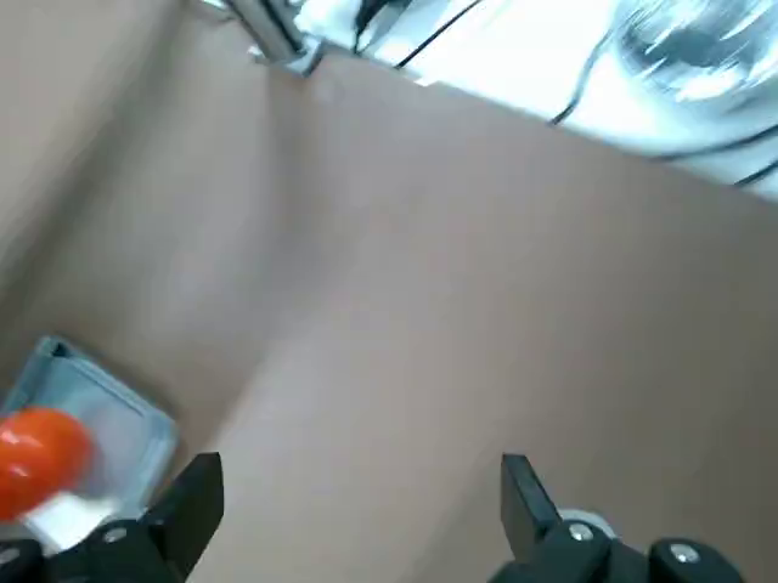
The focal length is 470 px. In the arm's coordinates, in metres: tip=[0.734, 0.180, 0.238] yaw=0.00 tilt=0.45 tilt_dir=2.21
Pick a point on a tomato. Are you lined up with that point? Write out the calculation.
Tomato: pixel (44, 443)
Spot straight below the gripper: (463, 429)
Gap right in the picture ≈ -0.315 m
Gap up in the picture ≈ -0.009 m
Picture right, in the arm's axes = (cos(yaw), sin(yaw)) = (cos(0.00), sin(0.00)) = (1.000, 0.000)
Picture up, in the arm's axes = (-sin(yaw), cos(yaw)) = (0.000, 1.000)
Move = gap right · picture right + gap up · picture up = -0.315 · (1.000, 0.000) + (-0.009) · (0.000, 1.000) = (-0.315, -0.009) m
Goal = tip + move = (0.734, 0.180) + (-0.315, -0.009) = (0.419, 0.171) m
Length of the move = √((-0.315)² + (-0.009)²) = 0.315 m
Lined up (within 0.02 m)? 0.315 ≥ 0.02, so no
